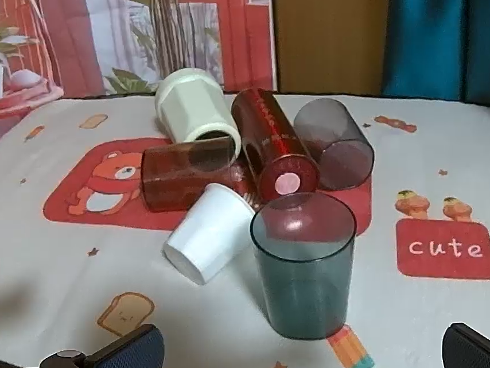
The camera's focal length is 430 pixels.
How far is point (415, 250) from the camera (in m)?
0.381
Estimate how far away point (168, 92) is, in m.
0.489
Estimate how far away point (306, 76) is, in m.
0.792
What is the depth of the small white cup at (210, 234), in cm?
35.6
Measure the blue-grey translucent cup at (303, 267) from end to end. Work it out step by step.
Physical size ~ 10.6 cm
Edges: (303, 193), (303, 339)
Size in pixels = 339 - 193 = 146 px
